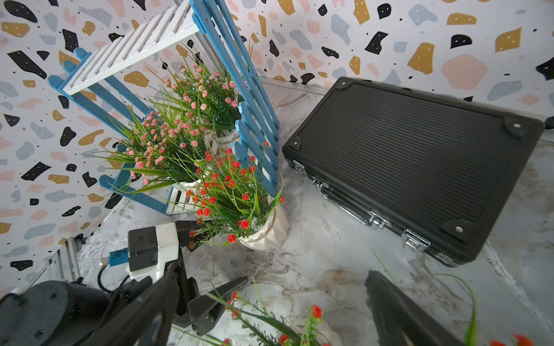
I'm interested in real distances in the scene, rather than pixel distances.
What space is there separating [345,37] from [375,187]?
0.30 m

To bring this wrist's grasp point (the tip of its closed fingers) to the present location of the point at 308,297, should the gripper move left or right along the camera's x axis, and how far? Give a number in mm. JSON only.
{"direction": "right", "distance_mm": 55}

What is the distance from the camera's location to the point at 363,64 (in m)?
0.41

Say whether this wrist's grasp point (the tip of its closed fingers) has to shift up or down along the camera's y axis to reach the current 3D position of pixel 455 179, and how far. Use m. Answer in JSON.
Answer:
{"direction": "up", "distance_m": 0.041}

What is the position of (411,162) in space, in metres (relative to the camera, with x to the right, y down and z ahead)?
(0.196, -0.012, 0.275)

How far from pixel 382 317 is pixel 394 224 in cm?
21.5

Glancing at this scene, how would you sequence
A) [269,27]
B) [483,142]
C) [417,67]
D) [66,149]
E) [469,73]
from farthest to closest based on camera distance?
[66,149], [269,27], [417,67], [469,73], [483,142]

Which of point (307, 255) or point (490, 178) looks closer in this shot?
point (490, 178)

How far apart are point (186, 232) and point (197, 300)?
0.300 feet

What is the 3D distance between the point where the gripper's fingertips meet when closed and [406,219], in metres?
0.23

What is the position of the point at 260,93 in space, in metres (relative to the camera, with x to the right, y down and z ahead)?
(-0.027, -0.153, 0.407)

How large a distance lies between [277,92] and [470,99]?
412 mm

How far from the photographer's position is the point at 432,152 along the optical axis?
27.0 cm

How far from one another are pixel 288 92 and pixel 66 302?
0.54 m

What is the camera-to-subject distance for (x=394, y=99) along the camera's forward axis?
333 mm

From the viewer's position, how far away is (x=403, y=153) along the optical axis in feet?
0.93

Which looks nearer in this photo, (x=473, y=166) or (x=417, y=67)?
(x=473, y=166)

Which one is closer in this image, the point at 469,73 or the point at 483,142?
the point at 483,142

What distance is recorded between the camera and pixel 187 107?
1.080 ft

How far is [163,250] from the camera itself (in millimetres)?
253

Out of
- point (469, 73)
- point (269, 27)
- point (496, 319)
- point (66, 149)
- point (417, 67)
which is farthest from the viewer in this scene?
point (66, 149)

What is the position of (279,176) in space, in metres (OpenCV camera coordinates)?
(0.014, 0.009, 0.422)

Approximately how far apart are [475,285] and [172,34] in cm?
48.1

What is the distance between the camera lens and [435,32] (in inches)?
11.79

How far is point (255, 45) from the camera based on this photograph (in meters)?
0.56

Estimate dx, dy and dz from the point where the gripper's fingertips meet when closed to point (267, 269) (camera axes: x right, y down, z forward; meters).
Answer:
(-0.010, 0.108, 0.244)

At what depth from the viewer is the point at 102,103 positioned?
53.8 centimetres
